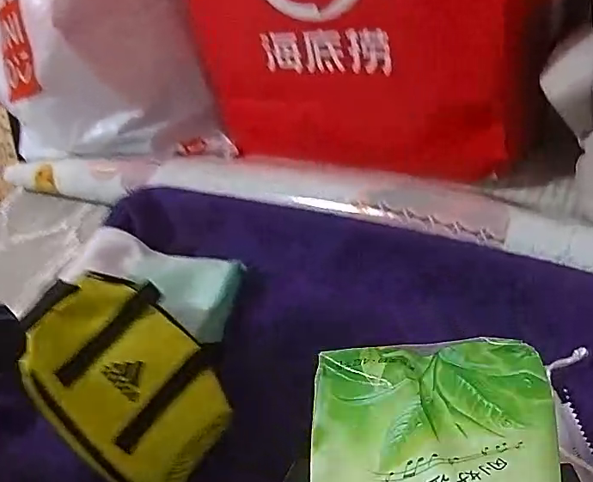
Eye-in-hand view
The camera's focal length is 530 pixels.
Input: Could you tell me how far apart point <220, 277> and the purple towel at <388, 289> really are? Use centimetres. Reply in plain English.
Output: The actual distance between point <220, 277> and the purple towel at <388, 289> is close to 9 cm.
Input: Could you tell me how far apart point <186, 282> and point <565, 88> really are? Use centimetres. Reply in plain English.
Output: The actual distance between point <186, 282> and point <565, 88> is close to 23 cm.
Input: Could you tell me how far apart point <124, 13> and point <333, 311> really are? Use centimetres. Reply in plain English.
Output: The actual distance between point <124, 13> and point <333, 311> is close to 29 cm.
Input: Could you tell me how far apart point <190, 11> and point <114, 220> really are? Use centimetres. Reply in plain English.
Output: The actual distance between point <190, 11> and point <114, 220> is close to 16 cm.
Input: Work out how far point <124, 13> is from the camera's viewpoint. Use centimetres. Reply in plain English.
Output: The depth of point <124, 13> is 37 cm.
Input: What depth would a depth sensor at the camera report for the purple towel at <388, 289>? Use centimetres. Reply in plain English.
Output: The distance between the lens and the purple towel at <388, 289> is 26 cm.
